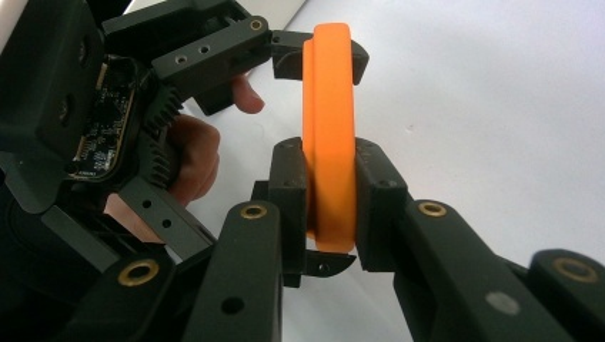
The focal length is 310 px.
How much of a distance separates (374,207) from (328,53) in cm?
5.7

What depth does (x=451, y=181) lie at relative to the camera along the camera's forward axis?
8.52 inches

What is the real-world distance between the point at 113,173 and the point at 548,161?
0.236m

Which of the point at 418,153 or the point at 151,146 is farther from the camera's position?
the point at 418,153

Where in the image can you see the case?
[328, 134]

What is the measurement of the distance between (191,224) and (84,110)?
0.056 m

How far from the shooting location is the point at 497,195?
201 mm

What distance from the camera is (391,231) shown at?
0.080 meters

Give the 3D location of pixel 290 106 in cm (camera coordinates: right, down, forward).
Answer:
(-1.1, -6.3, 30.1)

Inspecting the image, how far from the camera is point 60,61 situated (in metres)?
0.093

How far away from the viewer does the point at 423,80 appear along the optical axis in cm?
24.4

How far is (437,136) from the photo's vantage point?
0.750ft

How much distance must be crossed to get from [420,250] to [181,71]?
11.3 centimetres

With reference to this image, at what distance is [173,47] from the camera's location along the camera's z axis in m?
0.147

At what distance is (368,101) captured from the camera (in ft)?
0.861

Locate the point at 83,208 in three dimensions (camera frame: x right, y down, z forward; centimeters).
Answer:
(-8.2, 1.4, 11.6)

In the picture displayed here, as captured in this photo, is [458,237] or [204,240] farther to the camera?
[204,240]

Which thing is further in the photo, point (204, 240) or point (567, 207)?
point (567, 207)
